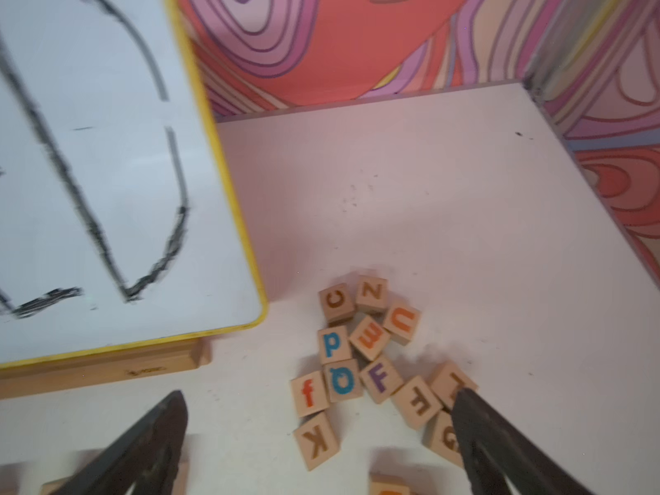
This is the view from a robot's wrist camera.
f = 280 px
* **camera depth of the surface at (397,295):** 12.4 inches
* **the surface at (523,353) camera distance:** 11.2 inches
* **distance camera to the surface at (617,422):** 10.1 inches
